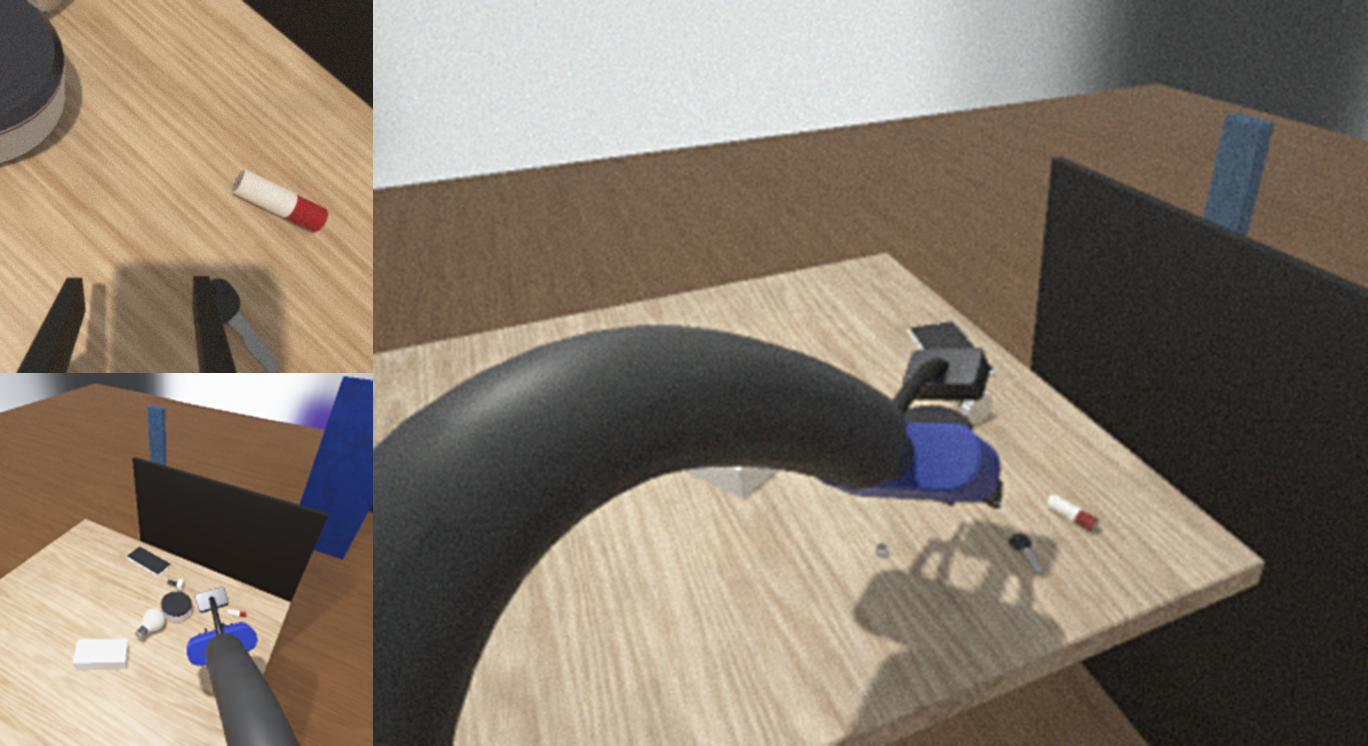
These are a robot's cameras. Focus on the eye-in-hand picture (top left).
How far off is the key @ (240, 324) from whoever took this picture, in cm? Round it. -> 16
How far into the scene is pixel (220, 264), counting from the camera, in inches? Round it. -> 7
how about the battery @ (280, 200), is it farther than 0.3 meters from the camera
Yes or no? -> No.
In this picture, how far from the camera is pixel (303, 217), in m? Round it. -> 0.19
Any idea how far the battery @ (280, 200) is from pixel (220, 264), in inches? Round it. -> 2
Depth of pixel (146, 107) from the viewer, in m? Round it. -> 0.20
